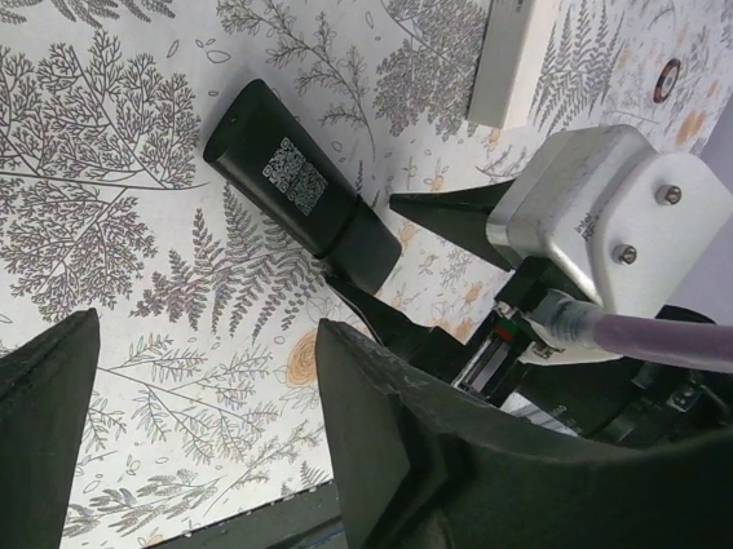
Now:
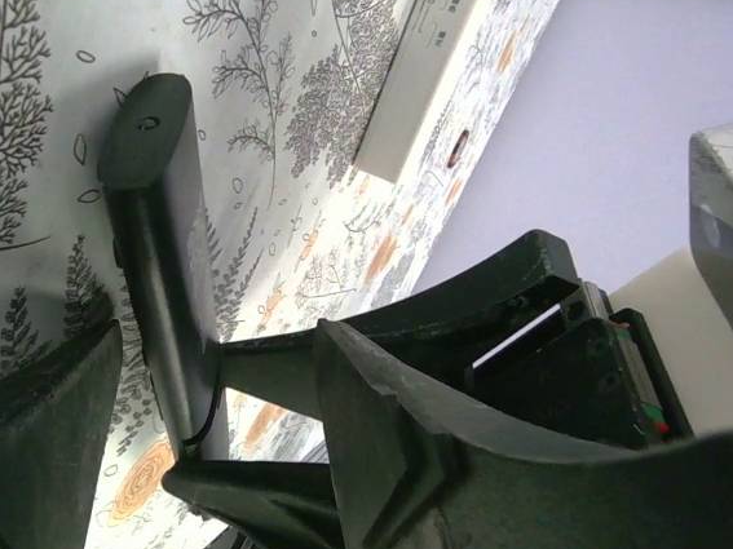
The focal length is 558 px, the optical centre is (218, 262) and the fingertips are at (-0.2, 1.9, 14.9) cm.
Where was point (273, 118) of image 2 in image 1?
[356, 99]
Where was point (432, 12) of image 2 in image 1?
out of view
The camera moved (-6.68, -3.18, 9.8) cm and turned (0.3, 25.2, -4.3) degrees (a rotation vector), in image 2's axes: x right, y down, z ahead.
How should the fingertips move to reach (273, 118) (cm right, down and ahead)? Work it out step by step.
Match in image 1: (356, 99)
Lens distortion: small
With the camera's turn undone = (356, 99) rotated by (-0.3, -25.2, 4.3) degrees = (118, 106)
Shift in x = 118 - 273 = -155 px
Pixels from centre = 118 - 218 = -100 px
Depth = (focal length × move right - pixels from centre × move ahead) / shift = (558 × (-6.68) - (-100) × 9.8) / (-155) = (-3727.44 - (-980)) / (-155) = -2747.44 / (-155) = 17.7 cm
Right of the camera = (x - centre x) × depth / focal length = (273 - 218) × 17.7 / 558 = 1.7 cm
Down from the camera = (y - centre y) × depth / focal length = (118 - 262) × 17.7 / 558 = -4.6 cm
From the fingertips = (right, down, depth) - fingertips = (1.7, -4.6, 17.7) - (-0.2, 1.9, 14.9) = (1.9, -6.5, 2.8) cm
If I closed now, would that point be between the fingertips? no
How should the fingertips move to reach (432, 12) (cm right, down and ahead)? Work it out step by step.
Match in image 1: out of view, so can't triangulate
Depth ≈ 24.0 cm
Right of the camera ≈ 9.3 cm
Down from the camera ≈ -10.9 cm
From the fingertips = (right, down, depth) - fingertips = (9.3, -10.9, 24.0) - (-0.2, 1.9, 14.9) = (9.5, -12.8, 9.1) cm
If I closed now, would that point be between the fingertips? no
